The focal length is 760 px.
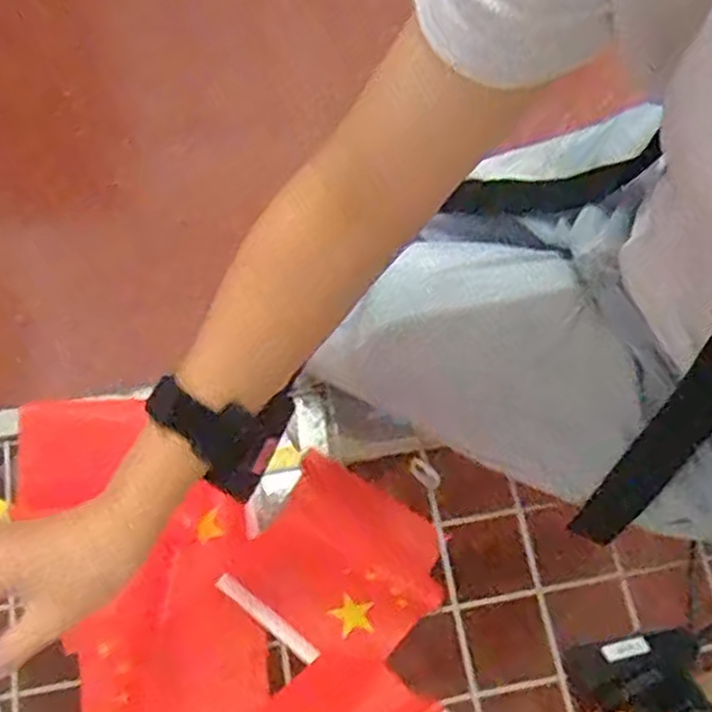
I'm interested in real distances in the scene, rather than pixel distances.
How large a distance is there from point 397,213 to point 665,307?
187 millimetres

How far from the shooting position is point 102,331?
1217mm

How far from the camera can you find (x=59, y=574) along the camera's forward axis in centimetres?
37.6

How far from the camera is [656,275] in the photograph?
1.524 ft

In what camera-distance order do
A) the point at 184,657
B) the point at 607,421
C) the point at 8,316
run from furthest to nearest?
the point at 8,316 > the point at 184,657 > the point at 607,421

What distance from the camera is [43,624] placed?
37.2 cm

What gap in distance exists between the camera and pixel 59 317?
1169mm

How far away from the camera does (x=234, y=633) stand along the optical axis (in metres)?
0.544

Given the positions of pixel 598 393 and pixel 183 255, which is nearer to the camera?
pixel 598 393

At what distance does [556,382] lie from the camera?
513 mm

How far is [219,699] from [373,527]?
0.165 metres

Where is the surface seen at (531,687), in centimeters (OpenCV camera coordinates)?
(12.7, 24.0, 53.1)

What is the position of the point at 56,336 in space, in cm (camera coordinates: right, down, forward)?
(-46.1, -2.9, 119.0)

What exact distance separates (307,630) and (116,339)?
31.99 inches

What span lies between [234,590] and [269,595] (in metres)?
0.026

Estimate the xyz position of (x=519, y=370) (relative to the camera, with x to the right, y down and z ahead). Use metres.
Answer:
(0.115, 0.011, 0.529)

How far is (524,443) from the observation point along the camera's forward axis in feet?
1.711

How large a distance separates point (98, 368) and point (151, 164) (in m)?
0.363

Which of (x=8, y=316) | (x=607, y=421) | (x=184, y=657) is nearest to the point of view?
(x=607, y=421)

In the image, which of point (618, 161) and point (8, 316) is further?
point (8, 316)

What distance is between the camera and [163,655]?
20.83 inches

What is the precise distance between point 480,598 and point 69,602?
0.993ft

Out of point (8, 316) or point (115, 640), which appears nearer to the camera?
point (115, 640)
